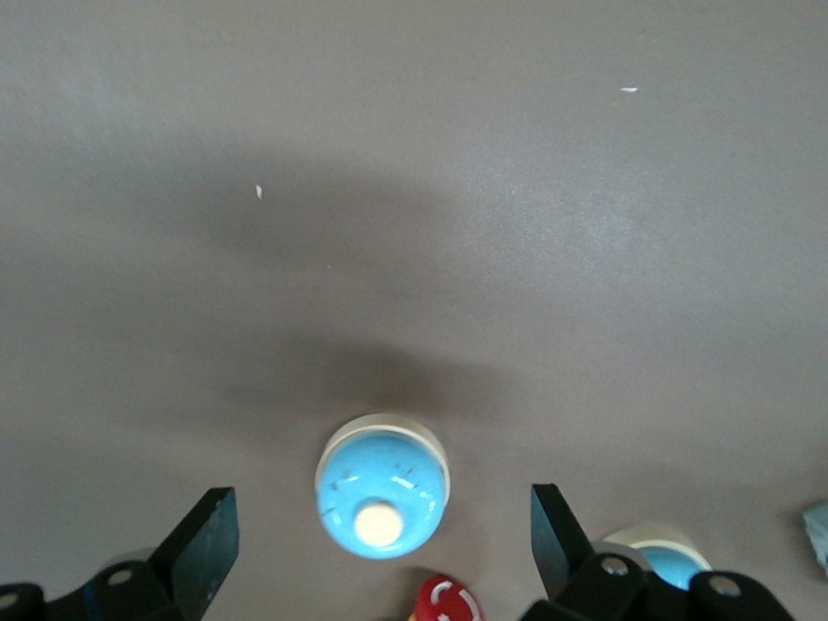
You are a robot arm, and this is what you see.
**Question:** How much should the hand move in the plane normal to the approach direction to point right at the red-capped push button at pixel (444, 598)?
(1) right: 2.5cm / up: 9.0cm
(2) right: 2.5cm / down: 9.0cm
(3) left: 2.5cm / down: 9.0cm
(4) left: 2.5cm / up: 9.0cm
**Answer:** (2) right: 2.5cm / down: 9.0cm

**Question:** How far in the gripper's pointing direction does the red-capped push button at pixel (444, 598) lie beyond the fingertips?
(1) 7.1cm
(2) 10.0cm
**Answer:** (1) 7.1cm

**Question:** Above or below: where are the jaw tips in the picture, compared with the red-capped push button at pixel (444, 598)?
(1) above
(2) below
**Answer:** (1) above

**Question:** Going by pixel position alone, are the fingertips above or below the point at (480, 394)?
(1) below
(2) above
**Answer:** (1) below

